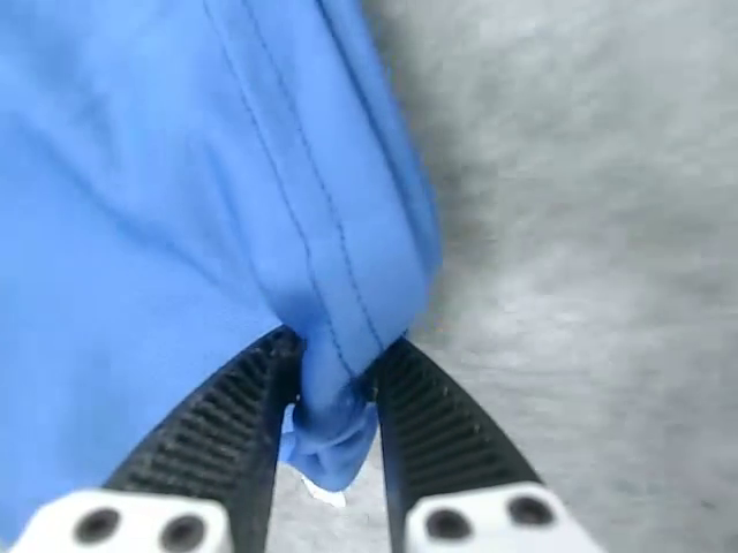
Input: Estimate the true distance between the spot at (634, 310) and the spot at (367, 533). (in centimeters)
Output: Around 12.3cm.
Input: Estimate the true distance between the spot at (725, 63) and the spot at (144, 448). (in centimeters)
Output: Around 15.4cm.
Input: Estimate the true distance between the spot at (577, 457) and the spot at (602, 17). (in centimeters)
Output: Around 13.3cm.
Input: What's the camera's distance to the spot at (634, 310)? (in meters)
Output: I'd say 0.153m.
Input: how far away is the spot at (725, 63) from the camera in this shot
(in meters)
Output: Roughly 0.127m.
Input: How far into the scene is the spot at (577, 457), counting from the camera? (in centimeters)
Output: It's about 17.4cm away.
